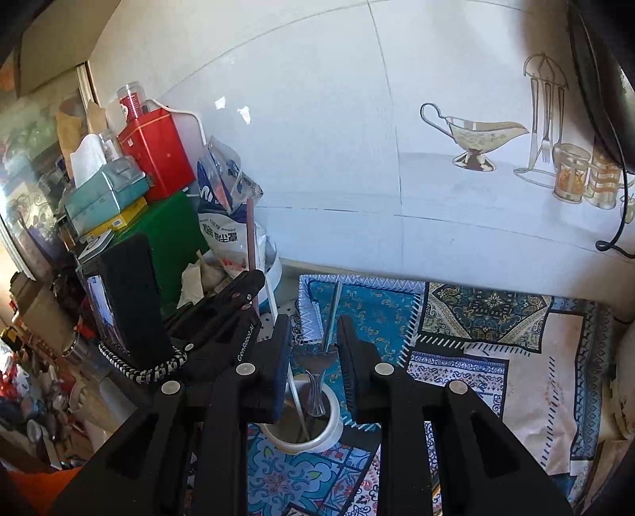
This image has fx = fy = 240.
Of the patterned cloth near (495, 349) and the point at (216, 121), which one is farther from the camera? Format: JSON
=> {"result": "point at (216, 121)"}
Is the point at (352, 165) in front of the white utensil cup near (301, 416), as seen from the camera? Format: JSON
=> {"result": false}
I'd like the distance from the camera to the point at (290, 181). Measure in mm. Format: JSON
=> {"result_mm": 386}
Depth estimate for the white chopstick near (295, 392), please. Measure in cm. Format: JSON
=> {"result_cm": 25.9}
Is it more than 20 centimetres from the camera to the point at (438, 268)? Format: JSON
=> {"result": true}
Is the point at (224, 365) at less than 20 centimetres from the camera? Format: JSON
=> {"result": true}
